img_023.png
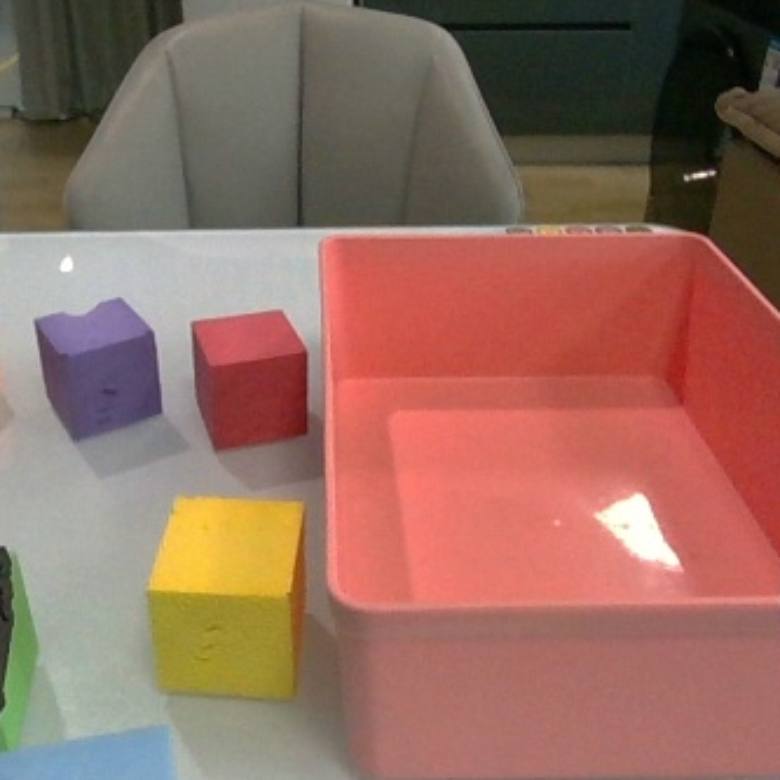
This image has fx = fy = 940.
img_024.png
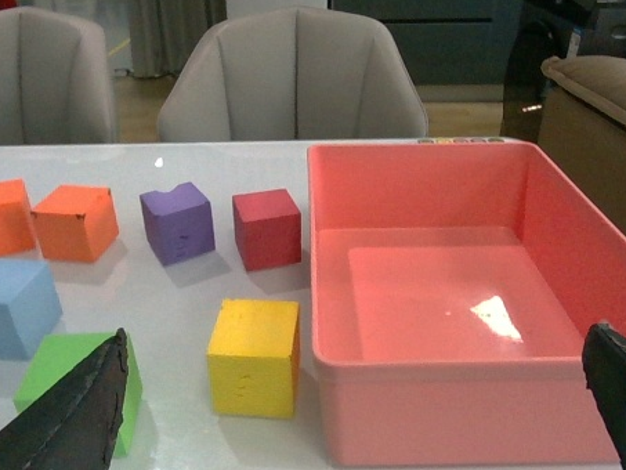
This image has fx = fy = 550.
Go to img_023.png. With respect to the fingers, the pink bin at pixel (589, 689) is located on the right.
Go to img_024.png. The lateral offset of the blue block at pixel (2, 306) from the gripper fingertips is 0.234 m to the left.
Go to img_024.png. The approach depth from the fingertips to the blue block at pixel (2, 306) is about 0.261 m.
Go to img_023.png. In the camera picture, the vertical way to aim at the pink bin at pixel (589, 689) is down.
